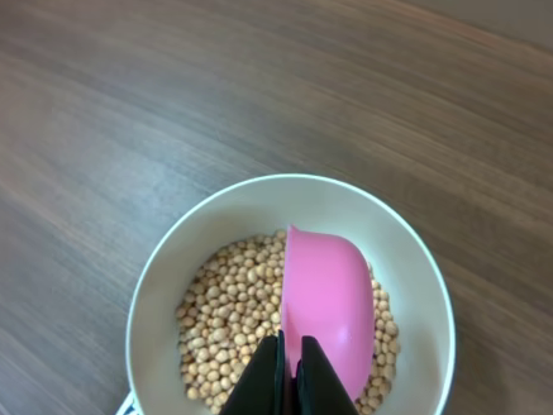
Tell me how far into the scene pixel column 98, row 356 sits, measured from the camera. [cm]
32.0 cm.
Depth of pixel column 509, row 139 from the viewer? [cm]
Pixel column 509, row 139 sits about 34.1 cm away.
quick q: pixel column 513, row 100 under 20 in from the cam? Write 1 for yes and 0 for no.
1
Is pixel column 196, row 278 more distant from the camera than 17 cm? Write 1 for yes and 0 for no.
1
